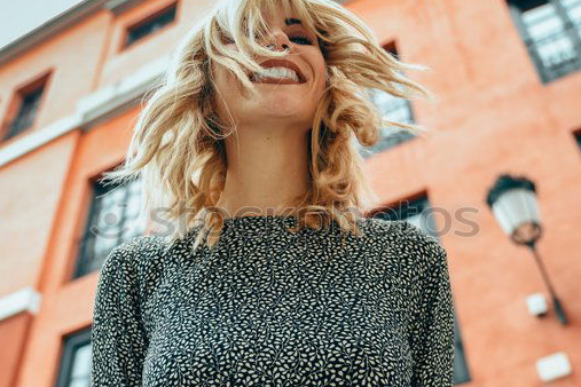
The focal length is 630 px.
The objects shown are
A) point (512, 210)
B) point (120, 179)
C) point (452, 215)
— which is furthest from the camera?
point (452, 215)

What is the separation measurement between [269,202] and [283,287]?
40 centimetres

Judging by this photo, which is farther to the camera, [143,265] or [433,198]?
[433,198]

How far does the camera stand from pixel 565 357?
5.69 meters

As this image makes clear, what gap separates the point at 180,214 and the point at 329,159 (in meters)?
0.46

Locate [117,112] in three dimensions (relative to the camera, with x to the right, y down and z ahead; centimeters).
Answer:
(-333, -154, 1218)

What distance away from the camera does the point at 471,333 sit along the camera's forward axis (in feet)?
20.5

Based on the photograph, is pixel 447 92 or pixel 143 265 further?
pixel 447 92

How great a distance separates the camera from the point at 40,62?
14835 mm

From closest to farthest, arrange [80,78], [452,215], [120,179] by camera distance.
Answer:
[120,179], [452,215], [80,78]

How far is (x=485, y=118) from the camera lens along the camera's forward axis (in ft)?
25.6

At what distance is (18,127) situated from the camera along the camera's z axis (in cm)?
1389

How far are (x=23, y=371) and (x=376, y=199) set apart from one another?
8.08 m

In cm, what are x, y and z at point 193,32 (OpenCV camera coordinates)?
(-30, -49, 195)

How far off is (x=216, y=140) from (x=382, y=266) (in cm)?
69

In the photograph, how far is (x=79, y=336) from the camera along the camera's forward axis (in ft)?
29.0

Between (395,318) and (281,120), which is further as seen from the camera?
(281,120)

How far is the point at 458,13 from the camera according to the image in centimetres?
937

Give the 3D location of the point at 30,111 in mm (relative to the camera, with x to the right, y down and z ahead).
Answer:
(-5841, -1823, 14218)

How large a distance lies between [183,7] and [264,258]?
13.5 meters

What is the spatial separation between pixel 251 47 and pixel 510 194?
14.8 feet

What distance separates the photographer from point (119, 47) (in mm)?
14284

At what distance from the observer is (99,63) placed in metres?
13.8
